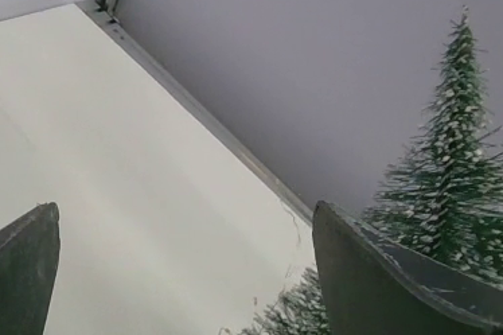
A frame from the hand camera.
Q1. Need the left-right offset of the tree seen at (449, 202) wrt the fingertips. Give it in millimeters.
A1. 104 to the right

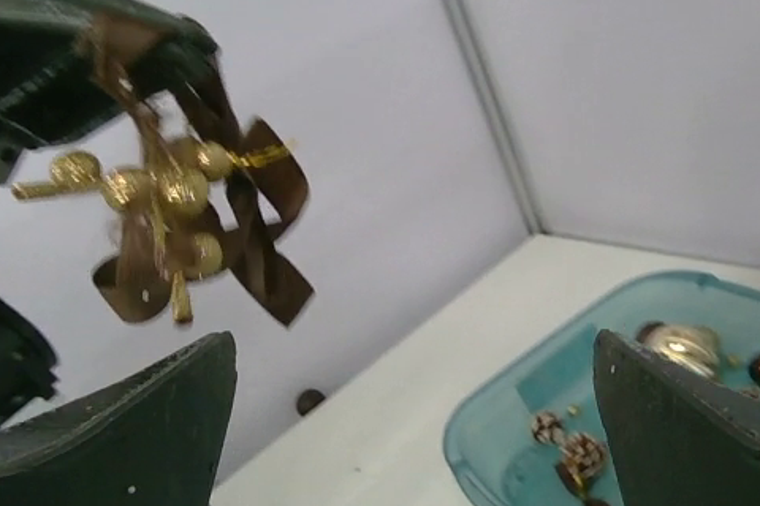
Q2. Need the left-right offset of the gold ball seen at (73, 168) wrt the fingertips. Give it in millimeters.
A2. 104 to the left

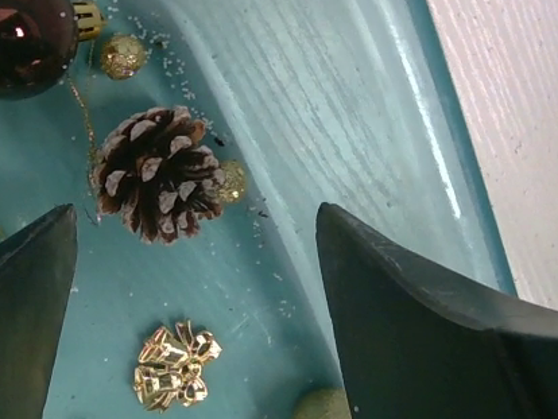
Q3. Need the left-right offset of the frosted pinecone wrt the fingertips. Give it in millimeters.
A3. 10 to the left

